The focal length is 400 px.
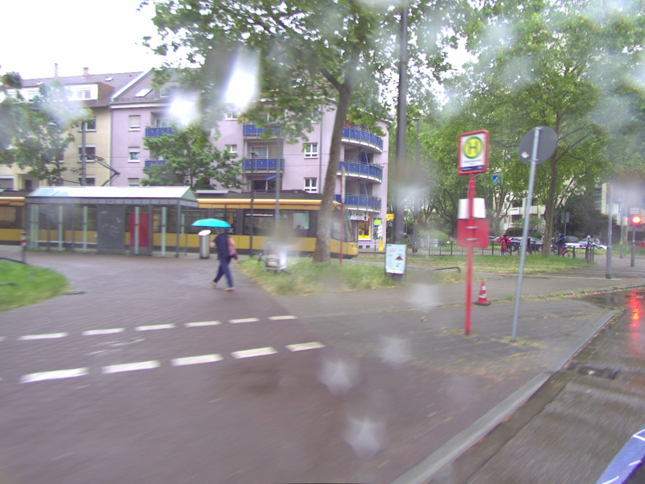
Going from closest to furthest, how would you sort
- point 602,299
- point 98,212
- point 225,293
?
point 225,293
point 602,299
point 98,212

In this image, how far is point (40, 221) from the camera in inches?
882

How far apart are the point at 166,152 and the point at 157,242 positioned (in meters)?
11.2

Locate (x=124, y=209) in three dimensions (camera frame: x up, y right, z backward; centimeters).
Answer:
(146, -908, -1840)

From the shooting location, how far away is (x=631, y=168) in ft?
78.3

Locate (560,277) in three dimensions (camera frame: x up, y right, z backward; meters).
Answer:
(-1.23, 8.59, -14.38)

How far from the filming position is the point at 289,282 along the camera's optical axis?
10.4 metres

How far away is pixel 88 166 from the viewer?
1467 inches

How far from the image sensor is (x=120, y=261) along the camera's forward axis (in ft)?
50.4

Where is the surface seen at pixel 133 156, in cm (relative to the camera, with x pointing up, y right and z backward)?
(754, -1723, -3658)

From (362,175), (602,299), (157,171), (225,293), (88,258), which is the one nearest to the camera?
(225,293)

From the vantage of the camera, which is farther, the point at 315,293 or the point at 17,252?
the point at 17,252

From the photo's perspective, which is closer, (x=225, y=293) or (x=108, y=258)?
(x=225, y=293)

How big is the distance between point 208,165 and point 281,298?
27.9 meters

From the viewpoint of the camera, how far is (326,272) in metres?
12.4

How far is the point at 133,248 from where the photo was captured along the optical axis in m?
18.4

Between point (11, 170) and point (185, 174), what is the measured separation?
2082 cm

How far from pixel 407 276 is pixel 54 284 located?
9177 mm

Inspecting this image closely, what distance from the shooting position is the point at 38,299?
8253mm

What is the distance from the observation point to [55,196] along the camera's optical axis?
19.2 metres

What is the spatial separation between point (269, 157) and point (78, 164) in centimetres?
1859

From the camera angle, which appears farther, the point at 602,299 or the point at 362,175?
the point at 362,175

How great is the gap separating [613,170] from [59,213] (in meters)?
30.0
